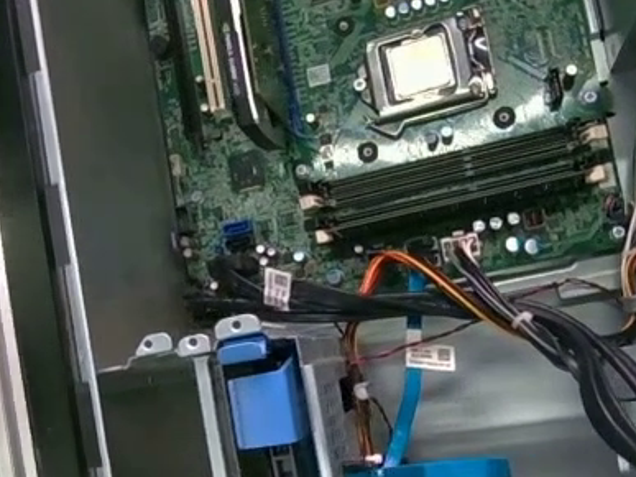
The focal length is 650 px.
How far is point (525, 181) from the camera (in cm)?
34.0
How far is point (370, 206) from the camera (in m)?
0.363
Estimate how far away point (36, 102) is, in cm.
25.0
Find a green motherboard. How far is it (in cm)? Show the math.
Location: (377, 87)
Endpoints: (163, 114), (597, 78)
Size in pixels = sqrt((597 - 163)**2 + (114 - 78)**2) = 435 px
Real size ~ 24.8 cm
Depth = focal length * real size / size in pixels = 650 * 24.8 / 435 = 37.1 cm
